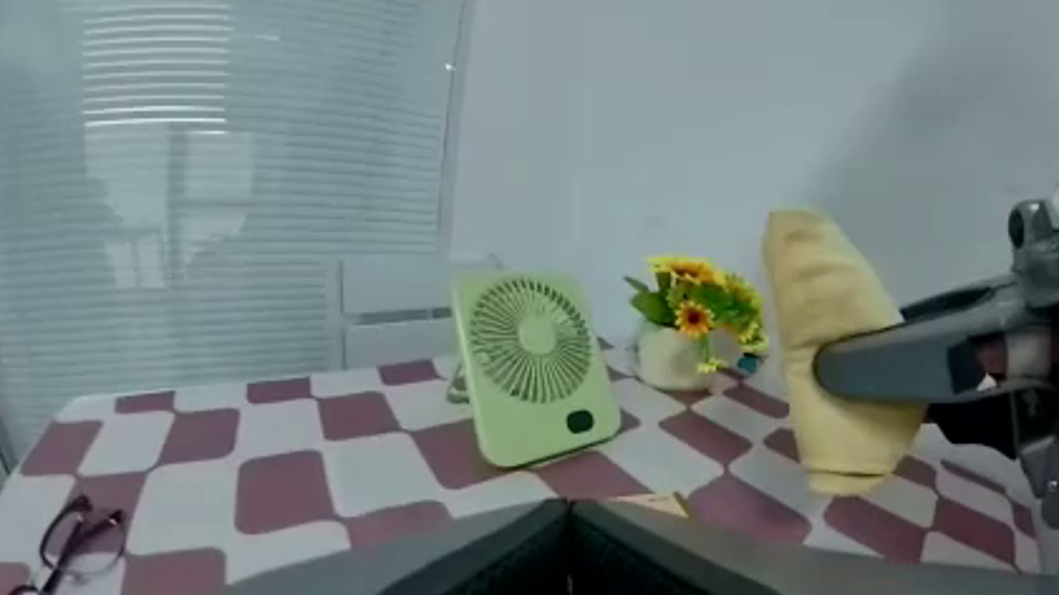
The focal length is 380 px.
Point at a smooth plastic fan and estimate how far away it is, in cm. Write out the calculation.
Location: (533, 361)
Endpoints: (512, 272), (555, 456)
Span in pixels = sqrt((555 - 512)**2 + (456 - 272)**2) = 189 px
Real span ~ 15.8 cm
Depth = focal length * real span / span in pixels = 380 * 15.8 / 189 = 31.8 cm
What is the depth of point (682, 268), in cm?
43.3
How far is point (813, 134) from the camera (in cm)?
42.0
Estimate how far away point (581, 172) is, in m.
0.822
